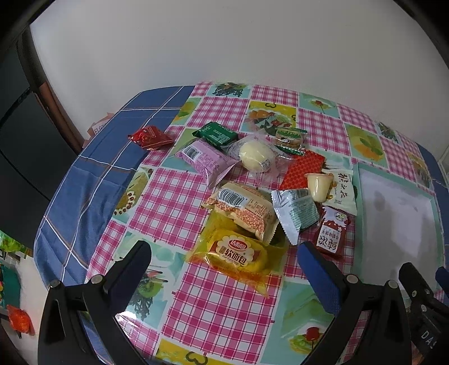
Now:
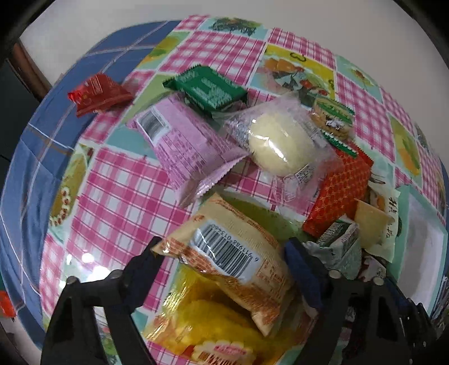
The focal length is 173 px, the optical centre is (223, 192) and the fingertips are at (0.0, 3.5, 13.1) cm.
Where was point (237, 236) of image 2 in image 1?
[237, 191]
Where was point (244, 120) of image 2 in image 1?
[235, 147]
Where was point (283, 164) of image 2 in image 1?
[256, 163]
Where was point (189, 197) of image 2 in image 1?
[212, 183]
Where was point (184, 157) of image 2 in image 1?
[210, 164]
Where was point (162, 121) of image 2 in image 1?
[197, 150]
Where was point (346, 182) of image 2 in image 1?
[301, 170]
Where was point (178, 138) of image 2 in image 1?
[206, 156]
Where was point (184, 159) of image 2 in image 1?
[209, 165]
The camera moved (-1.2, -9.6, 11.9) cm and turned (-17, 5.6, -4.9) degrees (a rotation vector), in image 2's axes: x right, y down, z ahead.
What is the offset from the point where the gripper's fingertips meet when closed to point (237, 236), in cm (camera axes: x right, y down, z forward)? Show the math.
Match in image 1: (237, 191)
Lens distortion: small
Corrected for the turn = (237, 191) rotated by (17, -5.6, 4.9) degrees = (223, 139)
Parallax in y = 139 − 236 = -97 px
Pixels from centre = 139 − 192 = -53 px
Depth = (focal length × move down − pixels from centre × move ahead) ÷ parallax = (173 × (-9.6) − (-53) × 11.9) ÷ (-97) = (-1660.8 − (-630.7)) ÷ (-97) = -1030.1 ÷ (-97) = 10.6 cm
Right of the camera = (x − centre x) × depth ÷ focal length = (237 − 223) × 10.6 ÷ 173 = 0.9 cm
Down from the camera = (y − centre y) × depth ÷ focal length = (236 − 192) × 10.6 ÷ 173 = 2.7 cm
Offset = (right, down, depth) − fingertips = (0.9, 2.7, 10.6) − (0.0, 3.5, 13.1) = (0.9, -0.8, -2.5) cm
Would the fingertips close on that exact spot? maybe
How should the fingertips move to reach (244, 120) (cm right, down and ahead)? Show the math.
Match in image 1: (235, 147)
Lens distortion: small
Corrected for the turn = (235, 147) rotated by (17, -5.6, 4.9) degrees = (225, 87)
Parallax in y = 87 − 120 = -33 px
Pixels from centre = 87 − 192 = -105 px
Depth = (focal length × move down − pixels from centre × move ahead) ÷ parallax = (173 × (-9.6) − (-105) × 11.9) ÷ (-33) = (-1660.8 − (-1249.5)) ÷ (-33) = -411.3 ÷ (-33) = 12.5 cm
Right of the camera ≈ 1.6 cm
Down from the camera ≈ -5.6 cm
Offset = (right, down, depth) − fingertips = (1.6, -5.6, 12.5) − (0.0, 3.5, 13.1) = (1.6, -9.1, -0.6) cm
Would the fingertips close on that exact spot? no
